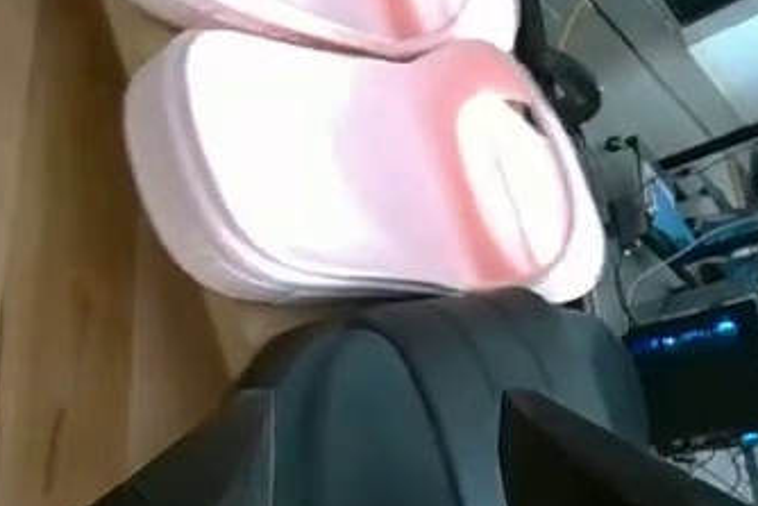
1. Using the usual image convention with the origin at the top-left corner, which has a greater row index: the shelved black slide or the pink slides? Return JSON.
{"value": "the shelved black slide"}
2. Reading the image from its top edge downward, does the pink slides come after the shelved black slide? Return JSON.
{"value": "no"}
